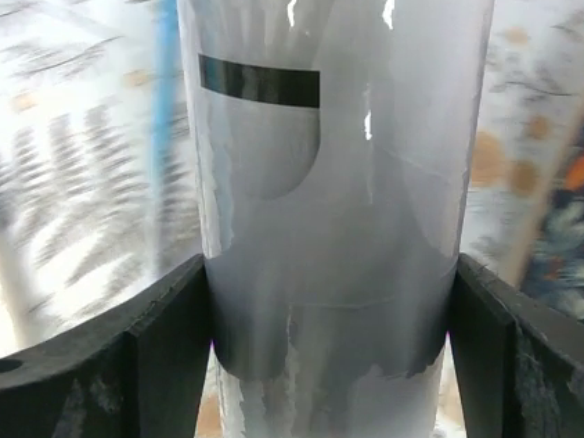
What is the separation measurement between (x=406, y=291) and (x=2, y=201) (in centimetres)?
25.7

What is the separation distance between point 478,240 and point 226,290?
29.7 centimetres

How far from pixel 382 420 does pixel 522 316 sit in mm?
46

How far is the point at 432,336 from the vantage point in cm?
12.3

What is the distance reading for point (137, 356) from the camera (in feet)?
0.299

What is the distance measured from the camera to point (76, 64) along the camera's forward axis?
29.8 centimetres

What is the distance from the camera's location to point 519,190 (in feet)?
1.257

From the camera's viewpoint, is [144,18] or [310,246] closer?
[310,246]

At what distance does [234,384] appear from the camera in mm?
130

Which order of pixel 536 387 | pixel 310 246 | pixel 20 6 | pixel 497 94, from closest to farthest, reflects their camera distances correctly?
1. pixel 536 387
2. pixel 310 246
3. pixel 20 6
4. pixel 497 94

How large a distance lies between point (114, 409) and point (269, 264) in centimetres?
3.8

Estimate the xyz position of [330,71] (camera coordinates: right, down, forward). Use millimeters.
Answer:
(6, -24, 89)

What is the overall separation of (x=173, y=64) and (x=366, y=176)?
242 mm

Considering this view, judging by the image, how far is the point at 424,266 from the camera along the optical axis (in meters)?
0.110

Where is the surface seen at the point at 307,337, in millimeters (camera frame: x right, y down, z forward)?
(3, 24, 111)

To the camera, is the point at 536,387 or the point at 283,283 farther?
the point at 283,283

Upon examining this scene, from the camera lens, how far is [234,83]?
9.6 centimetres

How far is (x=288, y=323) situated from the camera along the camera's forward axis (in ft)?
0.365

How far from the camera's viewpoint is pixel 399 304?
0.111m

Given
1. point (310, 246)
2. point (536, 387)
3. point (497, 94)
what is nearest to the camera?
point (536, 387)

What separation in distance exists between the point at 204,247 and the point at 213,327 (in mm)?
20

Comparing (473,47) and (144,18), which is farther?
(144,18)

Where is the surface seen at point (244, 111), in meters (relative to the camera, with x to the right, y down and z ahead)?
(-0.008, -0.019, 0.097)
